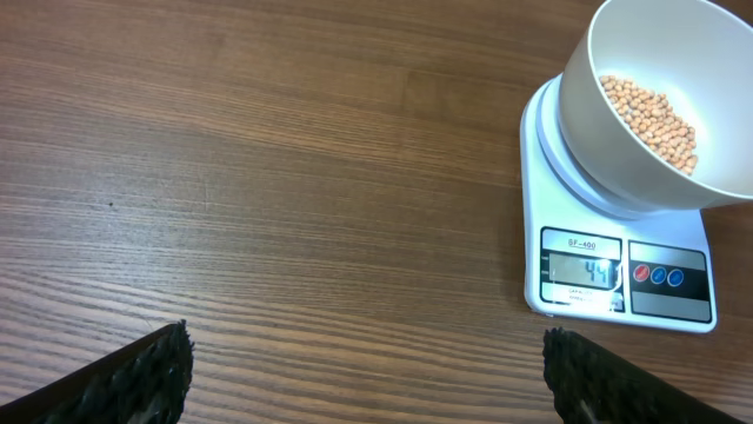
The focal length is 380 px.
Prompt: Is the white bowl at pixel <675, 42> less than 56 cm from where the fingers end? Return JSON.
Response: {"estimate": true}

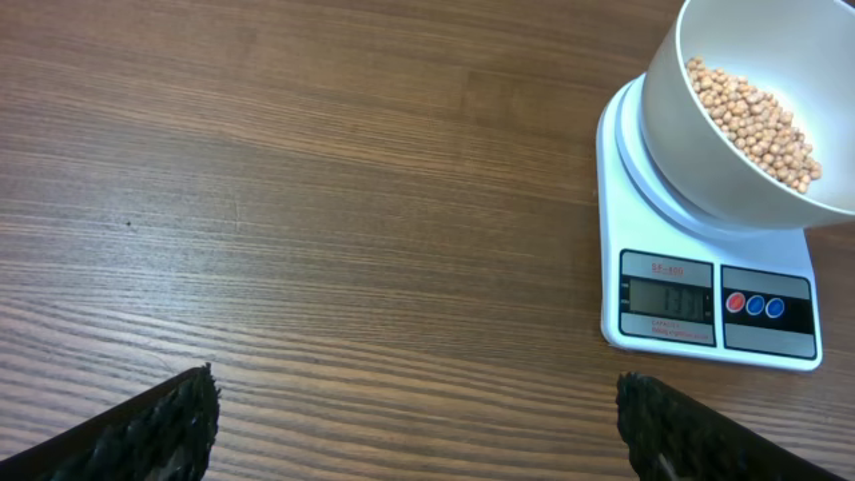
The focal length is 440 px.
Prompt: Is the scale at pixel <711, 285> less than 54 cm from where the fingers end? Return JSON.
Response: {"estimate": true}

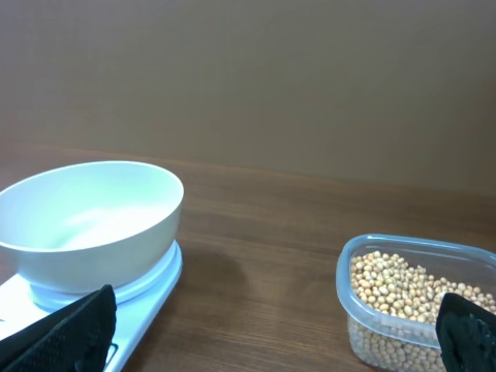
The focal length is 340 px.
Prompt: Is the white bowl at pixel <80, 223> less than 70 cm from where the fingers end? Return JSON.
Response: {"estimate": true}

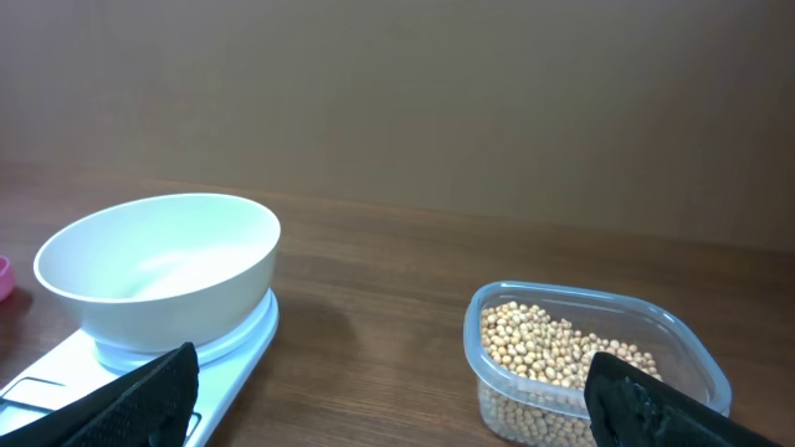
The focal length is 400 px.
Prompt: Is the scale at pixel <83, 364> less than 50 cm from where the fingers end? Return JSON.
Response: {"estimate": true}

